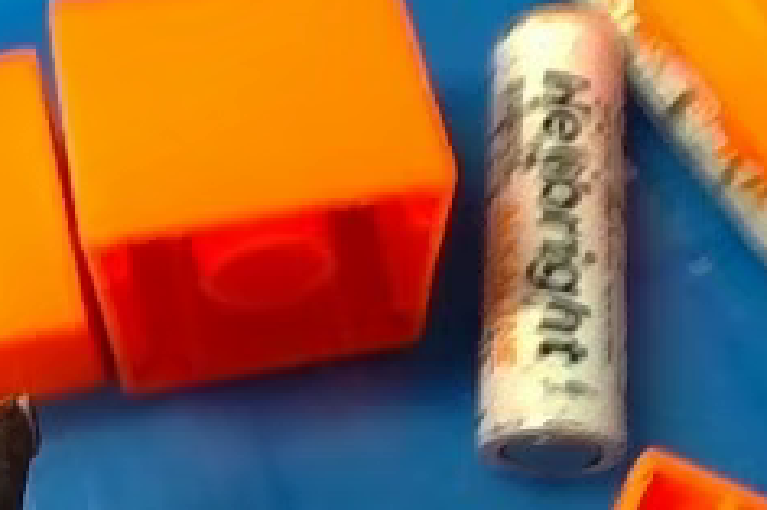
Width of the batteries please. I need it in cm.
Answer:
The physical width of the batteries comes out to 1.4 cm.
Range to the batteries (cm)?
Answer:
Judging by eye, the batteries are 12.8 cm from the camera.
